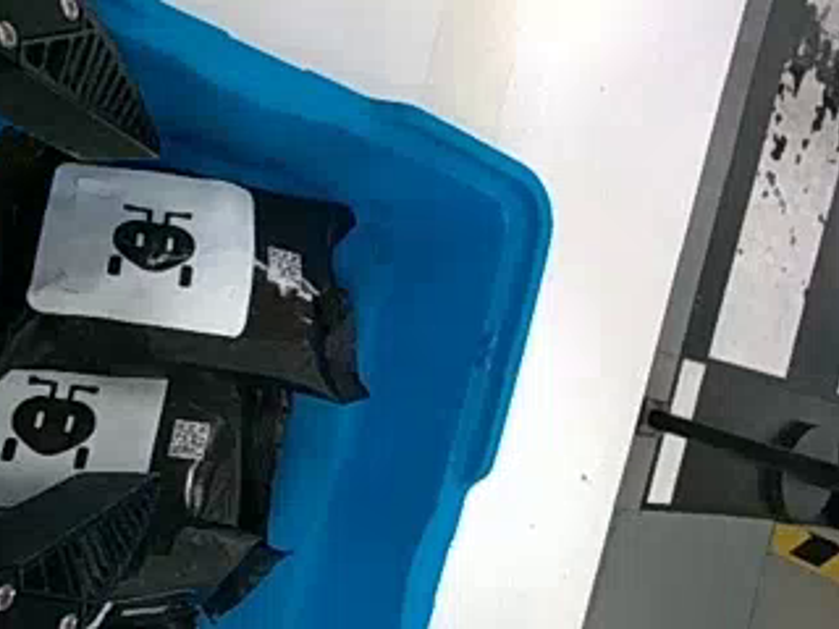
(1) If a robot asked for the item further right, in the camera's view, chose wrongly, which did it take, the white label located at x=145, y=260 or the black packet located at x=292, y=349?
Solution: the white label
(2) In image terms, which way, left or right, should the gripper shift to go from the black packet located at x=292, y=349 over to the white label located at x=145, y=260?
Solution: left
